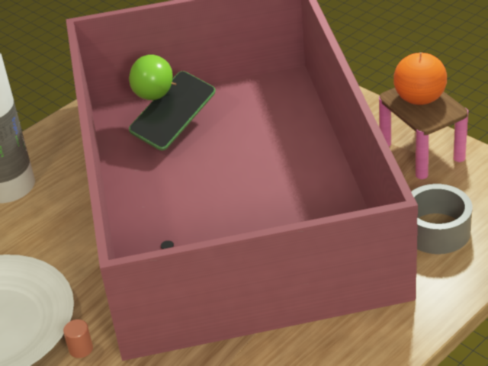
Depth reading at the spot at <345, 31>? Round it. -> around 329 cm
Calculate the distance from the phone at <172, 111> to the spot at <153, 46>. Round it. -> around 14 cm
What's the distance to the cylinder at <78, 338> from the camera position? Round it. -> around 143 cm
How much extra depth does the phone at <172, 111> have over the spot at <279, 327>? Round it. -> around 31 cm
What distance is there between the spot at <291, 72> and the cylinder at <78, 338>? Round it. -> around 69 cm
